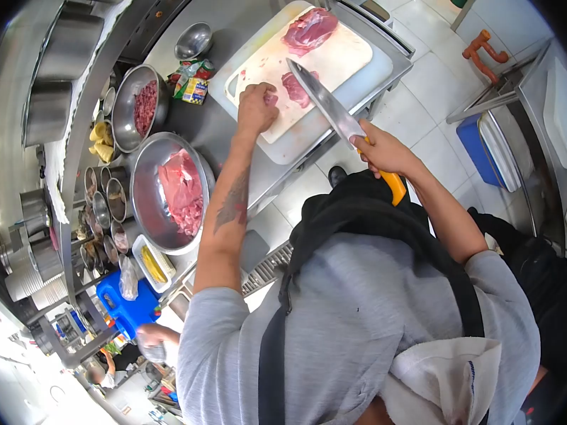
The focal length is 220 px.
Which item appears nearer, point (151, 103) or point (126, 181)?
point (151, 103)

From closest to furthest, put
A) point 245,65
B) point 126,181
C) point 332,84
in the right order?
1. point 332,84
2. point 245,65
3. point 126,181

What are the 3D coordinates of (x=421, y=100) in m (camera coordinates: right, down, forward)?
(0.905, -0.741, 1.072)

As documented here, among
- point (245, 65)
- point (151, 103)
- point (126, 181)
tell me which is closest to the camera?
point (245, 65)

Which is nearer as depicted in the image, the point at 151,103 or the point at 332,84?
the point at 332,84

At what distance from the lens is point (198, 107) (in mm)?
589

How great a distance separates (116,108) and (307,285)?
921 millimetres

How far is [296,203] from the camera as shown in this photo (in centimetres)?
143.6

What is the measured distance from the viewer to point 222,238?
0.369 metres

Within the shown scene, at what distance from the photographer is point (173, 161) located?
56.0 cm

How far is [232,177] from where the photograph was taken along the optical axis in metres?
0.388

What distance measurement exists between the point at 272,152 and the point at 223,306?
38.1 cm

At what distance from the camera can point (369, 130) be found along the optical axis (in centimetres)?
35.5

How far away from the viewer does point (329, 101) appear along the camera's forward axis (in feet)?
1.271

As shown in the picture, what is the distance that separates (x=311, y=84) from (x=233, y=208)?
29.7 centimetres

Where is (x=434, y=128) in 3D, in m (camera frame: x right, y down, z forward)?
(0.997, -0.563, 1.100)

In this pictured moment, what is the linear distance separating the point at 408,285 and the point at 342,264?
0.087 m

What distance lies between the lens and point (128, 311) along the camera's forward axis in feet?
2.397

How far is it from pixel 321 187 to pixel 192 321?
1.220 meters

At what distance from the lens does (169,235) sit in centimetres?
69.3

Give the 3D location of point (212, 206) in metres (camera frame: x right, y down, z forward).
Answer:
(-0.127, -0.011, 0.378)

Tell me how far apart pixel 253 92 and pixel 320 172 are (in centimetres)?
97.8
